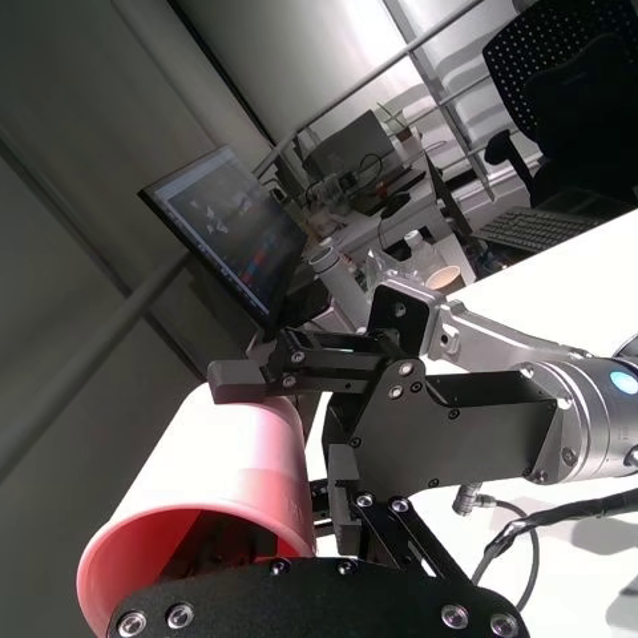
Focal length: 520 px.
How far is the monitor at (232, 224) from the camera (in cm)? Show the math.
Actual size ≈ 37.8 cm
Opposite edges: (180, 168), (289, 285)
Size in pixels = √((289 − 180)² + (285 − 168)²) = 160 px
Distance from the camera = focal length × actual size ÷ size in pixels = 520 × 37.8 ÷ 160 = 122.8 cm
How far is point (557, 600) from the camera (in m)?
0.335
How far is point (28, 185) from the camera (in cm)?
128.4
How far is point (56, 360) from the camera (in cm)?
111.6
